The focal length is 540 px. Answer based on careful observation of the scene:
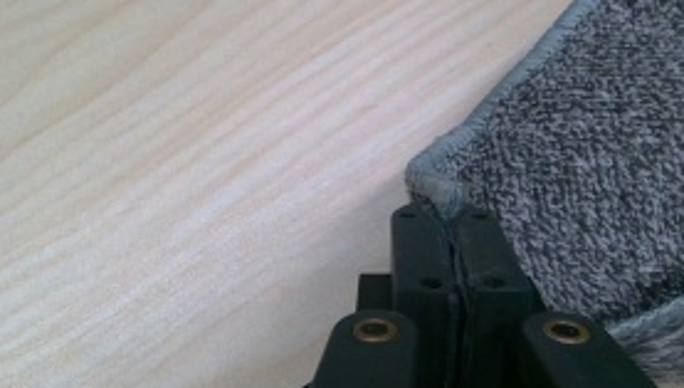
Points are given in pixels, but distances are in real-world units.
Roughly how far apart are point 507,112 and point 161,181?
0.096m

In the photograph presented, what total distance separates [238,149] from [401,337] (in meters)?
0.099

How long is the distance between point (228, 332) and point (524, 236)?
7.5 centimetres

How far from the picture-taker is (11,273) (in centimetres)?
14.0

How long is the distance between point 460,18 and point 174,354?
0.135 metres

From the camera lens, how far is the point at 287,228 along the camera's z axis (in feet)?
0.472

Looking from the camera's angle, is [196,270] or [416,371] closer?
[416,371]

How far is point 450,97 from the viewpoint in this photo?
0.536 ft

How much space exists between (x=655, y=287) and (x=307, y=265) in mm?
84

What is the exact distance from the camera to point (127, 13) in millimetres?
181

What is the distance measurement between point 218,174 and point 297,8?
6.6 centimetres

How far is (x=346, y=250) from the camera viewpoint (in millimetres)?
141

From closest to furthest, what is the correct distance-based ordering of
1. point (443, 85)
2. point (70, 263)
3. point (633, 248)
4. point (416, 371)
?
1. point (416, 371)
2. point (633, 248)
3. point (70, 263)
4. point (443, 85)

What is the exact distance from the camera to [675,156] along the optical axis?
0.135m

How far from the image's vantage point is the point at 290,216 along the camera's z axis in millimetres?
146

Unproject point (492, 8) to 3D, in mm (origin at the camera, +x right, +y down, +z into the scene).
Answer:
(52, -63, 181)

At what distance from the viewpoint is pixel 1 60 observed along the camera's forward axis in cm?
17.3

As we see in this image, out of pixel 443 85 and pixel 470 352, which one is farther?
pixel 443 85

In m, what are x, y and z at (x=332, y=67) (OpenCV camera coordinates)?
(-0.003, -0.039, 0.169)

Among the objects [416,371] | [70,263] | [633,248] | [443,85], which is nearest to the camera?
[416,371]

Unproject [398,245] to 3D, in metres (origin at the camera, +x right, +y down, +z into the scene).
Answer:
(0.010, 0.009, 0.090)

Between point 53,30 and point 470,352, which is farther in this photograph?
point 53,30

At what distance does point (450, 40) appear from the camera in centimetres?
17.4
